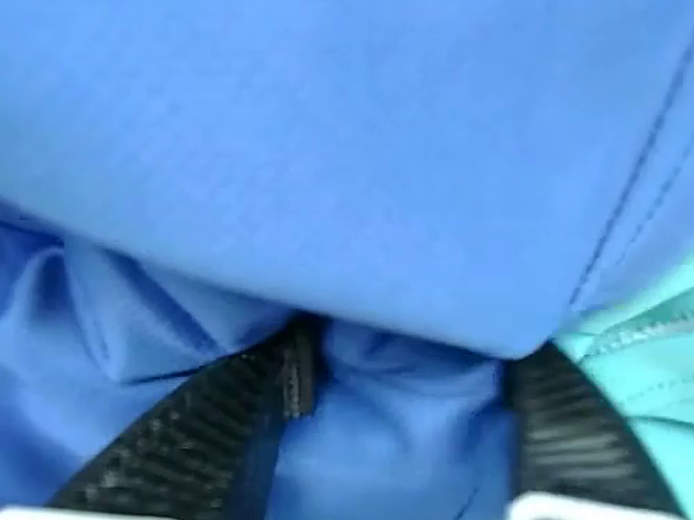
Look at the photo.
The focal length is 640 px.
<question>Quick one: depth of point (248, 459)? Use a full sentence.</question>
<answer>The distance between the lens and point (248, 459) is 9.5 cm.</answer>
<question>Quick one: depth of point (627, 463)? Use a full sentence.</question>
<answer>The distance between the lens and point (627, 463) is 8.7 cm.</answer>
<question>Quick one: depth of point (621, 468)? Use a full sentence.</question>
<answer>The distance between the lens and point (621, 468) is 8.6 cm.</answer>
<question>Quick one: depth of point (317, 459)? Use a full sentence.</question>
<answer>The distance between the lens and point (317, 459) is 12.0 cm.</answer>
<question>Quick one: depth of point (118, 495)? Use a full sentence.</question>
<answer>The distance between the lens and point (118, 495) is 8.4 cm.</answer>
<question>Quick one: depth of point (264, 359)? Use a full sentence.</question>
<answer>The distance between the lens and point (264, 359) is 11.5 cm.</answer>
